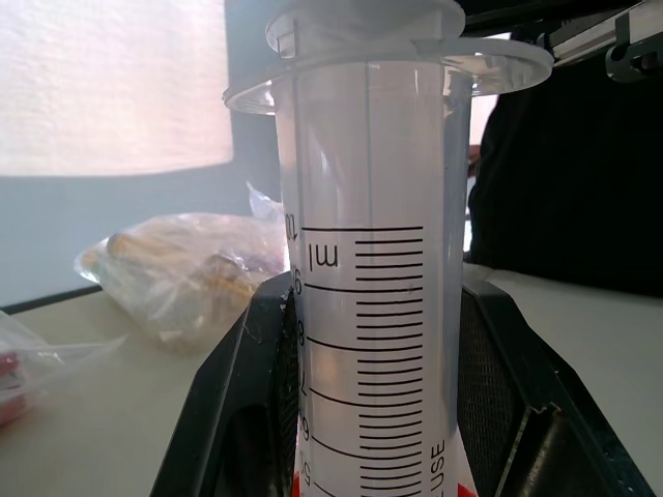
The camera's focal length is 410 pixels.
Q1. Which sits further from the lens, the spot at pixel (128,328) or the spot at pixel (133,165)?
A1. the spot at pixel (133,165)

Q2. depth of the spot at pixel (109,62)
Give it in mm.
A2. 657 mm

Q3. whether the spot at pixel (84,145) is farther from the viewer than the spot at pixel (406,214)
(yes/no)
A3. yes

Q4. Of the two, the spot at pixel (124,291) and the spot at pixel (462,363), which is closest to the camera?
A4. the spot at pixel (462,363)

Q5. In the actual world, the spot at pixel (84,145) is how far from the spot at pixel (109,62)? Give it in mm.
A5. 140 mm

